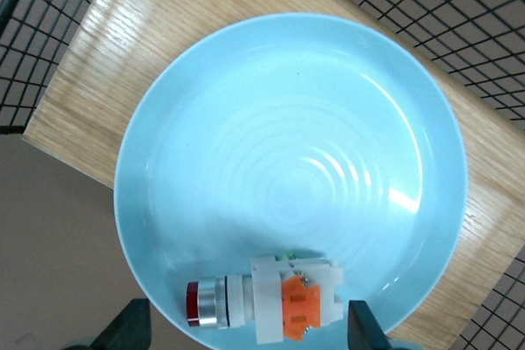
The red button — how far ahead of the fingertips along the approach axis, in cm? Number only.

0.5

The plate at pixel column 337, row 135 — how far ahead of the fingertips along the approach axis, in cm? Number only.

3.1

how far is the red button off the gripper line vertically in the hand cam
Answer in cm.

up by 0.8

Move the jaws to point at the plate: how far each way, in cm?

right by 4.8 / up by 9.1

